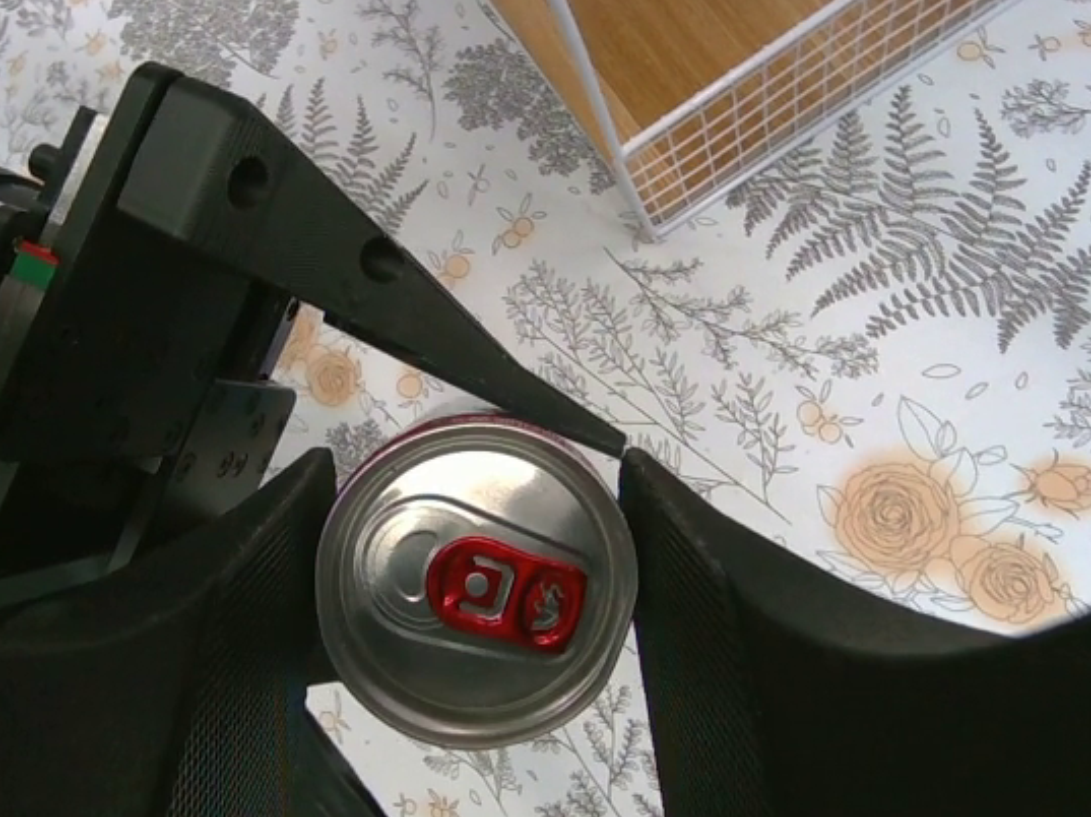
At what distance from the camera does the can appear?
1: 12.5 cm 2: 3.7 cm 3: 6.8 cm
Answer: 1
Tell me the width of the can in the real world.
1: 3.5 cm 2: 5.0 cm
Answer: 2
